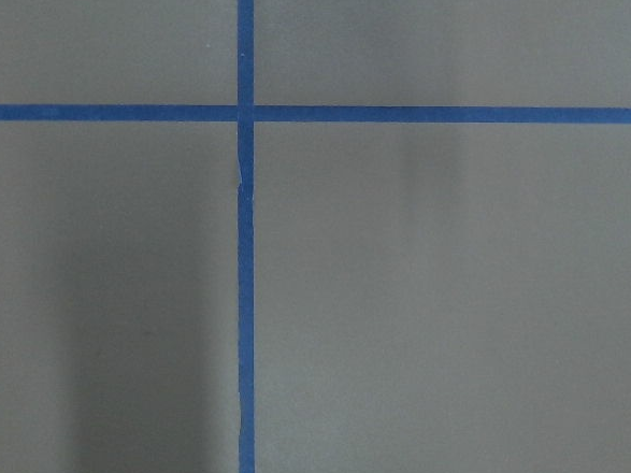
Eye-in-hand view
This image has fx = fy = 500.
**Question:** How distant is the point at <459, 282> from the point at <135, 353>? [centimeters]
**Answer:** 21.6

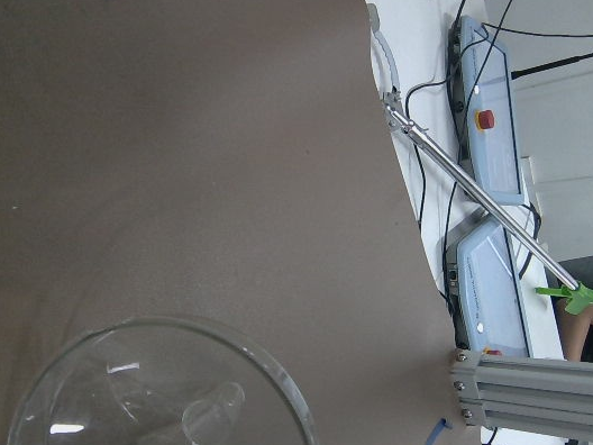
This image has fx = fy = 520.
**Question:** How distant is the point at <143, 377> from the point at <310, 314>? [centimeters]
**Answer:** 13.8

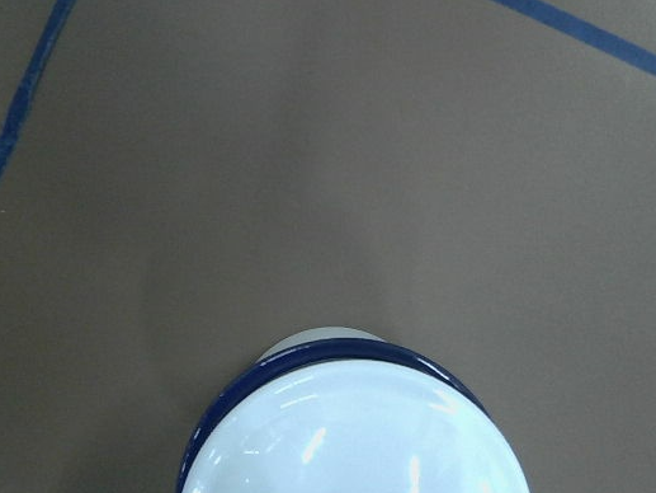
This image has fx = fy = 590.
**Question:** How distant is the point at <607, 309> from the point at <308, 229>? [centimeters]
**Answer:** 15.4

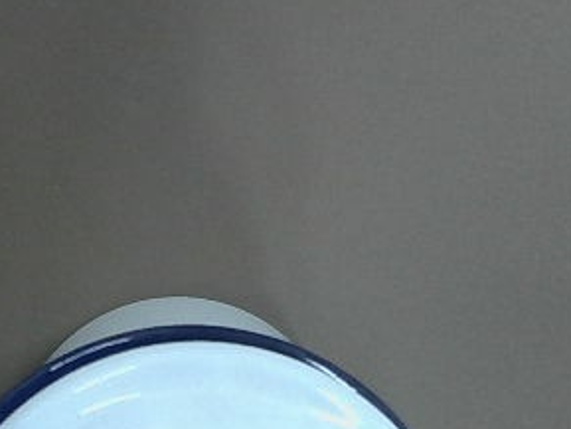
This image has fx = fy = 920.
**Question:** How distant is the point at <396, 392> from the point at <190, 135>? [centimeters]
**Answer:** 10.1

